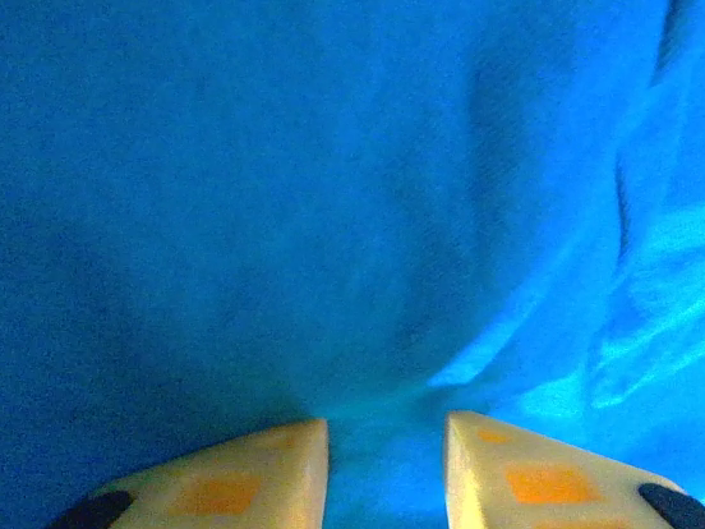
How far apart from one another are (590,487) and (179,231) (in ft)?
0.20

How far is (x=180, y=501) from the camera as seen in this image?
0.212 ft

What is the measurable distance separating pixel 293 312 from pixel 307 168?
0.076 feet

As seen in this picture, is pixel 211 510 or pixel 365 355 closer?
pixel 211 510

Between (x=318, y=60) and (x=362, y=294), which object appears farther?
(x=362, y=294)

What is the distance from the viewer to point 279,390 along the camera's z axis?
8.3 centimetres

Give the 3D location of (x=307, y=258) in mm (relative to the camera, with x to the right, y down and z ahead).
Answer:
(-7, -1, 74)

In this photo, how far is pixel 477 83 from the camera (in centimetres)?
6.9

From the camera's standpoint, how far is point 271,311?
76mm

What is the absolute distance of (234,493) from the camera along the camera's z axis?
68 mm

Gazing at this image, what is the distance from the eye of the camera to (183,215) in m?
0.06

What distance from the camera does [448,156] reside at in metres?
0.07

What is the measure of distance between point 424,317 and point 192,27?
55mm

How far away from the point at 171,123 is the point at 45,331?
30 mm

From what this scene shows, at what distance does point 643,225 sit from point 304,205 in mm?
70

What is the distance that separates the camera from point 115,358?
6.8 cm

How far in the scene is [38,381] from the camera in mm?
65

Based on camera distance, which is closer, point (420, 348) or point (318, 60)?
point (318, 60)

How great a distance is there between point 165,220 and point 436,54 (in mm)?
41

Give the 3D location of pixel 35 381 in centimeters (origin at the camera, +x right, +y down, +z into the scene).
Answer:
(-4.0, 1.5, 6.4)

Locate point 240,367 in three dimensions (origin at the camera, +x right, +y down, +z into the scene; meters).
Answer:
(-0.017, 0.016, 0.078)
